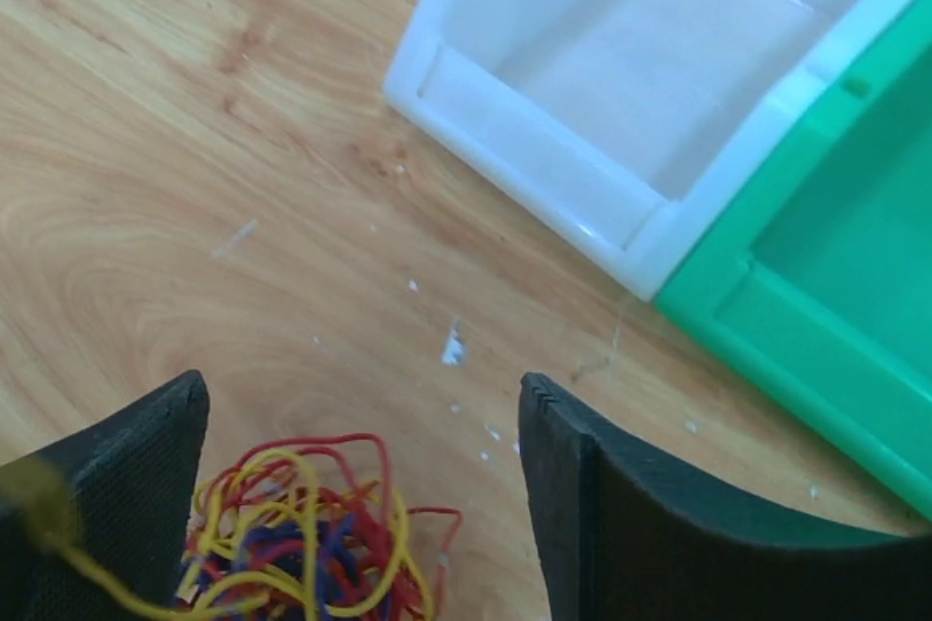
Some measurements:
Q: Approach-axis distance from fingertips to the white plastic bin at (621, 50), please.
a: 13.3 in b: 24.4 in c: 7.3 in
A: c: 7.3 in
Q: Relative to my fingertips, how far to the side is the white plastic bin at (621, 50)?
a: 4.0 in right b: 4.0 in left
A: a: 4.0 in right
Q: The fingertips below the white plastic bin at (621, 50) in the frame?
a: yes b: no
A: a: yes
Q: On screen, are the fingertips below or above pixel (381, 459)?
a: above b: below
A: a: above
